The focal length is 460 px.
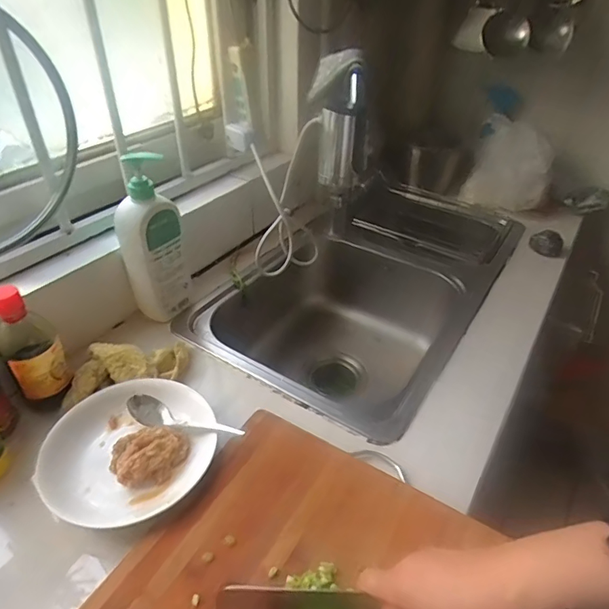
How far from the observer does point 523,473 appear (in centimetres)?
152.3

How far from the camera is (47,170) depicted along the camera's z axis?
0.657 meters

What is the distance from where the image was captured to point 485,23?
0.961 metres

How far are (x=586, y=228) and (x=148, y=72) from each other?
1.105m

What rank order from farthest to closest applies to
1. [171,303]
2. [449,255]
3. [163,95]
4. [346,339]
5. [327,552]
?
1. [346,339]
2. [449,255]
3. [163,95]
4. [171,303]
5. [327,552]

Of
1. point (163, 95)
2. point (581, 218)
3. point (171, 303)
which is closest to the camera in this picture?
point (171, 303)

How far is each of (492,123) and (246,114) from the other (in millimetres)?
715

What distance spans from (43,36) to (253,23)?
16.38 inches

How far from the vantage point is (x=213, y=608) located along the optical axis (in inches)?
16.90

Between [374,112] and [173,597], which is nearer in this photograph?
[173,597]

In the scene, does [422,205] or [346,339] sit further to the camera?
[422,205]

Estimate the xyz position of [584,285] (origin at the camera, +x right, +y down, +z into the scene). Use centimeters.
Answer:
(69.1, -4.8, 113.4)

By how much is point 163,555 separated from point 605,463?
148.4 cm

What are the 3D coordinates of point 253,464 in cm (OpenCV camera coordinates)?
(-6.1, 19.1, 55.1)

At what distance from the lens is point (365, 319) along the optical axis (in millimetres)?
1056

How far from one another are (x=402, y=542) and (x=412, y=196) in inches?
36.36

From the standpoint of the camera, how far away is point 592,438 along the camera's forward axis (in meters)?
1.460

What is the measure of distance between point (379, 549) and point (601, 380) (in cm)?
115.2

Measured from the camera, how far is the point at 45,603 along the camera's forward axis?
2.901 ft

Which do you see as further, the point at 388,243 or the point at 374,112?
the point at 374,112

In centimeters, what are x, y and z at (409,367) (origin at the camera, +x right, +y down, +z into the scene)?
(23.4, 14.1, 102.1)

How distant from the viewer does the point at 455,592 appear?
1.108 feet

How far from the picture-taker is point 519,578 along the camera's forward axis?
12.79 inches
